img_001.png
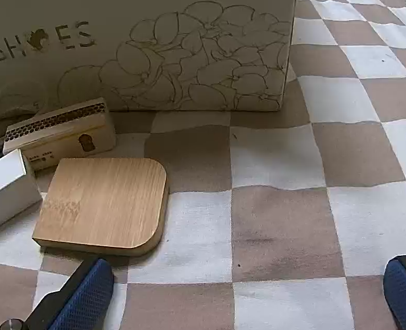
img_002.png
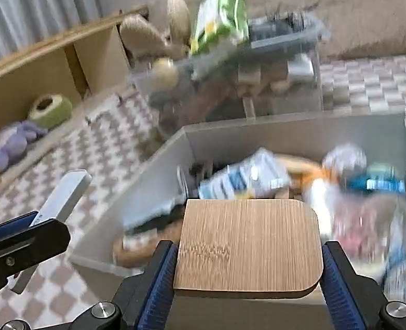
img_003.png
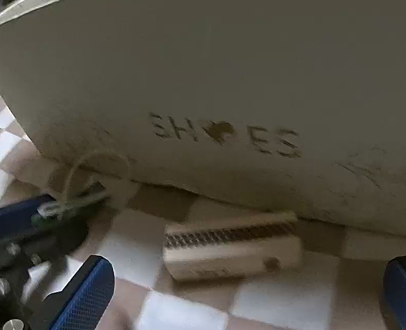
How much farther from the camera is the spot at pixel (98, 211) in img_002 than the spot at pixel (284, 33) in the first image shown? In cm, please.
43.1
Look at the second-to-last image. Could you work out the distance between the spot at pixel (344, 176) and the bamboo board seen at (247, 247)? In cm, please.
23.0
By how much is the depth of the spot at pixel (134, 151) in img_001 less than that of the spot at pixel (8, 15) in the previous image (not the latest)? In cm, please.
83.6
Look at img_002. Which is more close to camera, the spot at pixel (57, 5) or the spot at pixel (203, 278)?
spot at pixel (203, 278)
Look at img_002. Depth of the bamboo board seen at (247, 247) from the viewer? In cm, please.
11.5
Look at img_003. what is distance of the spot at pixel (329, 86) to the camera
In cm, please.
8.5
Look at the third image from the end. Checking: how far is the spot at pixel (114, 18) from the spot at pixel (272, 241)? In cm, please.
11.0
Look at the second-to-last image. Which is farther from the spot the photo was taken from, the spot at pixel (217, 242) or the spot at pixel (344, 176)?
spot at pixel (344, 176)
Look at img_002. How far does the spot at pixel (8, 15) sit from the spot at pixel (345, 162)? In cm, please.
127.9
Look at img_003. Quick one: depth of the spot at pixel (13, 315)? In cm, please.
10.0
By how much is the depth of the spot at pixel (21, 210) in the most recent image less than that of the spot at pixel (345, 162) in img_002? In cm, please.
13.9
